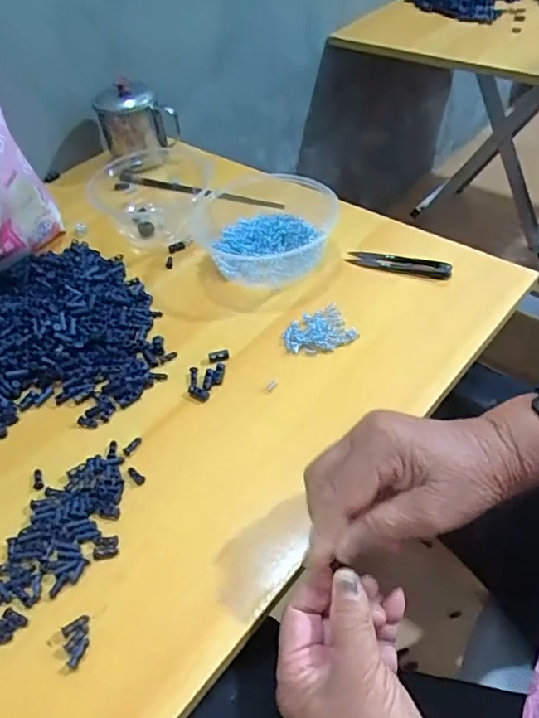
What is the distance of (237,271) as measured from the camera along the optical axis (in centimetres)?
54.5

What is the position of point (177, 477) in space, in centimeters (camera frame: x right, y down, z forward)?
(-6.8, 8.8, 39.8)

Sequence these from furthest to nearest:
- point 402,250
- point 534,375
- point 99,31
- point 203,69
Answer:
point 534,375 > point 203,69 > point 99,31 > point 402,250

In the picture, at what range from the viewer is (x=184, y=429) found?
42.9 centimetres

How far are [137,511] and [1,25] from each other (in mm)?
566

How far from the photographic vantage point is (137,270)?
0.571 meters

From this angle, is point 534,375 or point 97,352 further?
point 534,375

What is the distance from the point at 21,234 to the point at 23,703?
432 mm

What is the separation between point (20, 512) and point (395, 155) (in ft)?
4.390

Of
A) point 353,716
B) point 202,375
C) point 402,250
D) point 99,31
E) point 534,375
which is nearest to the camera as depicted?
point 353,716

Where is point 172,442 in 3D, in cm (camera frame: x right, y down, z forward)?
(-7.6, 6.5, 42.0)

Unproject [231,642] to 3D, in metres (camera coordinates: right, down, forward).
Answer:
(-0.023, 0.169, 0.320)

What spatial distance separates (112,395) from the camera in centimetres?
44.9

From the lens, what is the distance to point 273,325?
1.656 ft

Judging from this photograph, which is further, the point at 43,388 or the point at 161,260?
the point at 161,260

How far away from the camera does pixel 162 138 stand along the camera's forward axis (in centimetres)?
69.4

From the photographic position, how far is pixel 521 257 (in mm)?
1314

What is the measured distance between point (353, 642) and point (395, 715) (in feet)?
0.124

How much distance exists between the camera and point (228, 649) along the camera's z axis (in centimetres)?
31.8

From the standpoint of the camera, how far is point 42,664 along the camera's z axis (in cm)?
32.4

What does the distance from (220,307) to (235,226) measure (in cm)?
10.7

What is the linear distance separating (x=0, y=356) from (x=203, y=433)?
19.7 centimetres

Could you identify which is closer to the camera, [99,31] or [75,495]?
[75,495]
